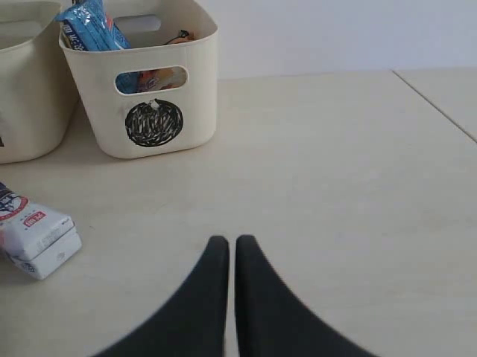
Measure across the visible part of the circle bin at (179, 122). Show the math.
Real span ≈ 15.7 cm
Opposite edges: (74, 79), (216, 79)
Apparent span = 216 - 74 = 142 px
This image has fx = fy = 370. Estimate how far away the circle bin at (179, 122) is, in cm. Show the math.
Distance = focal length × real span / apparent span = 370 × 15.7 / 142 = 40.9 cm
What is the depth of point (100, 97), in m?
0.404
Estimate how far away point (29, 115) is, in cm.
43.4
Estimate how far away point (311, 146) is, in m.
0.484
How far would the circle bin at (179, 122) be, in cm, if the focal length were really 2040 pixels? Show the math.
Distance = focal length × real span / apparent span = 2040 × 15.7 / 142 = 225.5 cm
